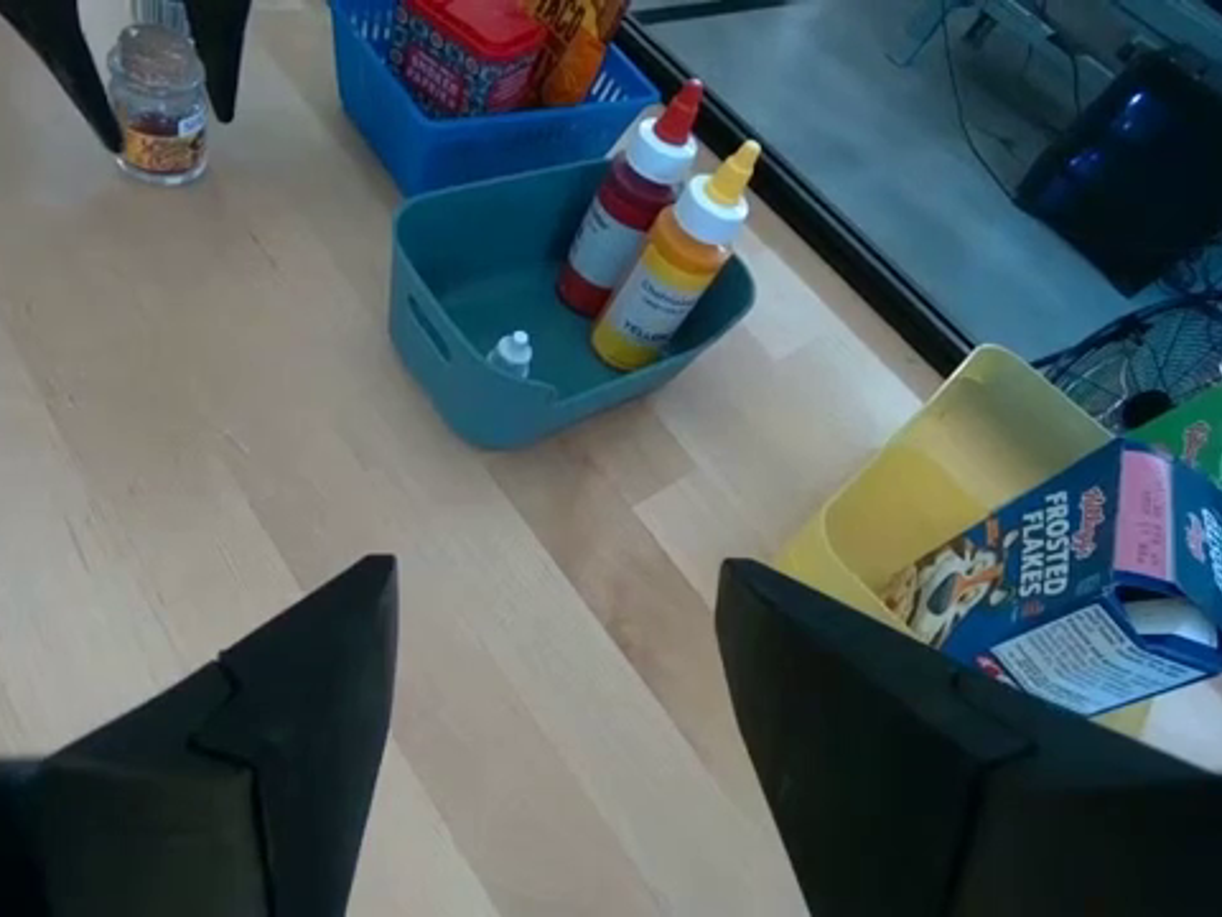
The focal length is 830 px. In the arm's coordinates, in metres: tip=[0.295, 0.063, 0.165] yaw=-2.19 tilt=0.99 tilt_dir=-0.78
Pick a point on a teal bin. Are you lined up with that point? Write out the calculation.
Teal bin: at (479, 233)
Spot straight below the gripper: (378, 846)
Offset right in the picture: about 0.020 m
Offset up in the picture: about 0.250 m
Picture right, in the arm's axes = (cos(yaw), sin(yaw)) = (cos(-2.19), sin(-2.19)) = (-0.580, -0.814)
Picture up, in the arm's axes = (-sin(yaw), cos(yaw)) = (0.814, -0.580)
Move = offset right * picture right + offset up * picture up = 0.020 * (-0.580, -0.814) + 0.250 * (0.814, -0.580) = (0.192, -0.161) m
Goal = tip + move = (0.295, 0.063) + (0.192, -0.161) = (0.487, -0.098) m
Length of the move = sqrt(0.192^2 + (-0.161)^2) = 0.251 m
Lined up (within 0.02 m)? 0.251 >= 0.02, so no
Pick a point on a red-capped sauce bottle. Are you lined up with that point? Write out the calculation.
Red-capped sauce bottle: at (650, 169)
Spot straight below the gripper: (378, 846)
Offset right in the picture: about 0.082 m
Offset up in the picture: about 0.252 m
Picture right, in the arm's axes = (cos(yaw), sin(yaw)) = (cos(-2.19), sin(-2.19)) = (-0.580, -0.814)
Picture up, in the arm's axes = (-sin(yaw), cos(yaw)) = (0.814, -0.580)
Move = offset right * picture right + offset up * picture up = 0.082 * (-0.580, -0.814) + 0.252 * (0.814, -0.580) = (0.158, -0.213) m
Goal = tip + move = (0.295, 0.063) + (0.158, -0.213) = (0.453, -0.150) m
Length of the move = sqrt(0.158^2 + (-0.213)^2) = 0.265 m
Lined up (within 0.02 m)? 0.265 >= 0.02, so no
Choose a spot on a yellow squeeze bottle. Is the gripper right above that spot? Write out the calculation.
Yellow squeeze bottle: at (693, 230)
Spot straight below the gripper: (378, 846)
Offset right in the picture: about 0.098 m
Offset up in the picture: about 0.221 m
Picture right, in the arm's axes = (cos(yaw), sin(yaw)) = (cos(-2.19), sin(-2.19)) = (-0.580, -0.814)
Picture up, in the arm's axes = (-sin(yaw), cos(yaw)) = (0.814, -0.580)
Move = offset right * picture right + offset up * picture up = 0.098 * (-0.580, -0.814) + 0.221 * (0.814, -0.580) = (0.123, -0.208) m
Goal = tip + move = (0.295, 0.063) + (0.123, -0.208) = (0.418, -0.145) m
Length of the move = sqrt(0.123^2 + (-0.208)^2) = 0.242 m
Lined up (within 0.02 m)? 0.242 >= 0.02, so no
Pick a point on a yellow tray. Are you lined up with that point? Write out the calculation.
Yellow tray: at (999, 431)
Spot straight below the gripper: (378, 846)
Offset right in the picture: about 0.283 m
Offset up in the picture: about 0.194 m
Picture right, in the arm's axes = (cos(yaw), sin(yaw)) = (cos(-2.19), sin(-2.19)) = (-0.580, -0.814)
Picture up, in the arm's axes = (-sin(yaw), cos(yaw)) = (0.814, -0.580)
Move = offset right * picture right + offset up * picture up = 0.283 * (-0.580, -0.814) + 0.194 * (0.814, -0.580) = (-0.006, -0.343) m
Goal = tip + move = (0.295, 0.063) + (-0.006, -0.343) = (0.289, -0.280) m
Length of the move = sqrt((-0.006)^2 + (-0.343)^2) = 0.343 m
Lined up (within 0.02 m)? 0.343 >= 0.02, so no
